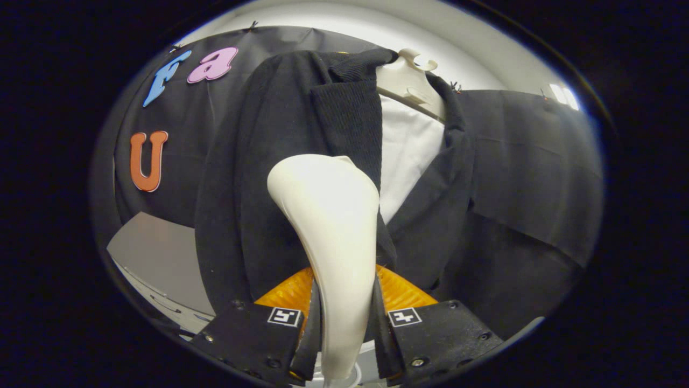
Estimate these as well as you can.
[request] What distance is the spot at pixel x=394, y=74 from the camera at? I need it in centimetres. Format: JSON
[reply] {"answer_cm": 16.9}
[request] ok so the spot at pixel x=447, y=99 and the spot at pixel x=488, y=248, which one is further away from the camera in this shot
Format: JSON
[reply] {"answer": "spot at pixel x=488, y=248"}
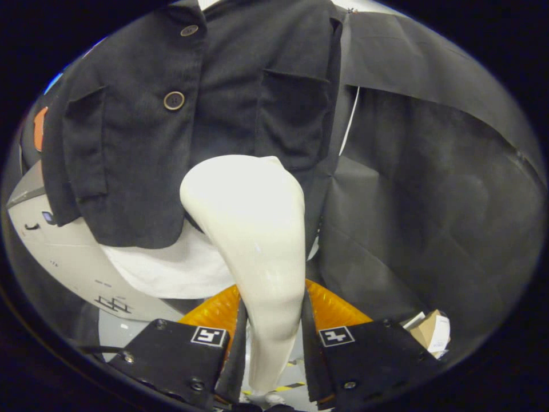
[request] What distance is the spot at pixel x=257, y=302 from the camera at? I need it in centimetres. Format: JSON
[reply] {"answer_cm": 9.8}
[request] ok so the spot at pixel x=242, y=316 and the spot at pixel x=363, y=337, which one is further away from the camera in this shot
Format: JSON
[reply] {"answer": "spot at pixel x=242, y=316"}
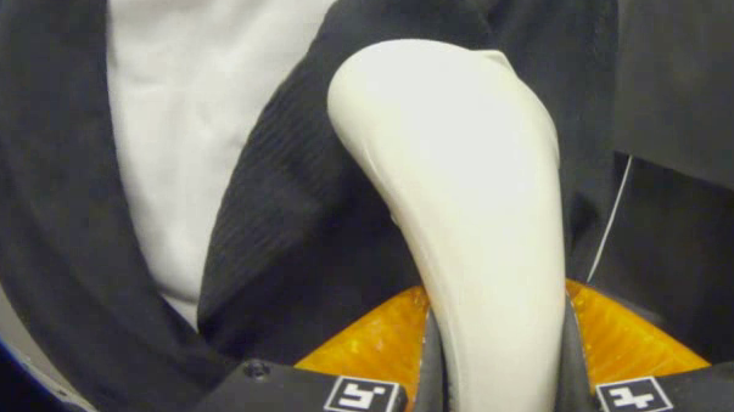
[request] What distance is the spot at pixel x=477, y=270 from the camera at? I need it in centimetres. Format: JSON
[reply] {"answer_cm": 10.7}
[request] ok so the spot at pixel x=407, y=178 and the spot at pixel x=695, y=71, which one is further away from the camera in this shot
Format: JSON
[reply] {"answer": "spot at pixel x=695, y=71"}
